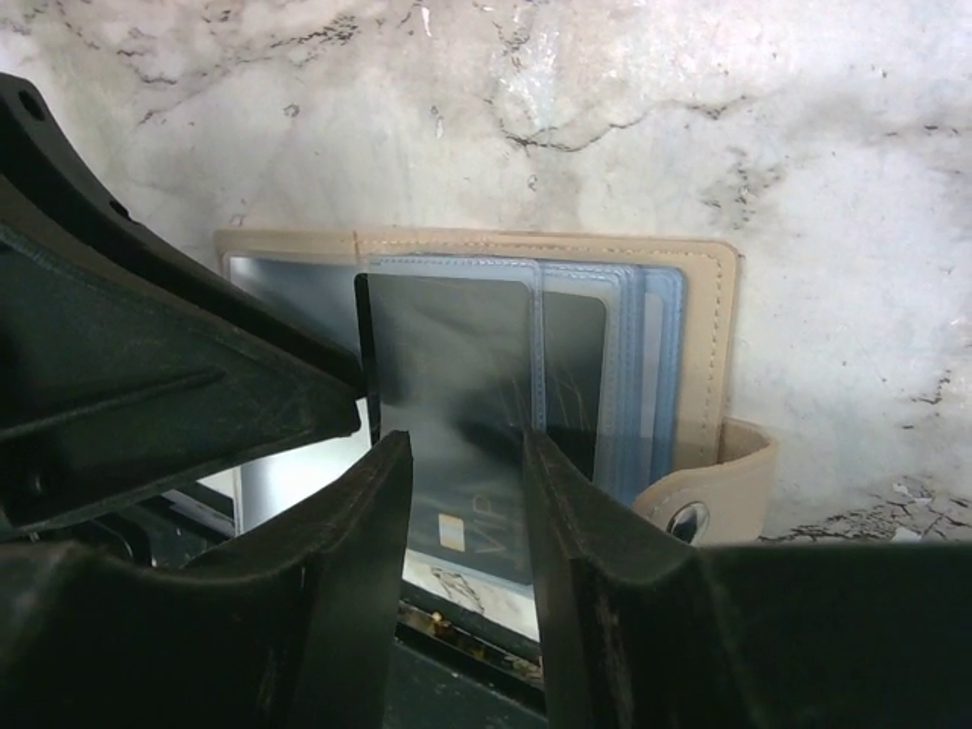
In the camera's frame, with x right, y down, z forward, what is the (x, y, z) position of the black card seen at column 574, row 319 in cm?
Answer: (2.0, -1.1, 13.8)
